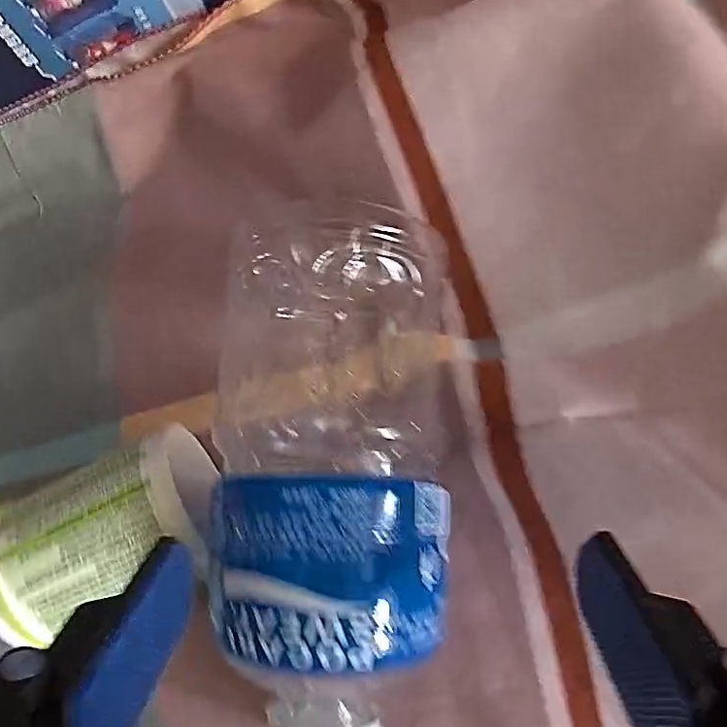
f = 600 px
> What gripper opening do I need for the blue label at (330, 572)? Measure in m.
0.057m
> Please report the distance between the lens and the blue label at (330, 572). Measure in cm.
12.7cm
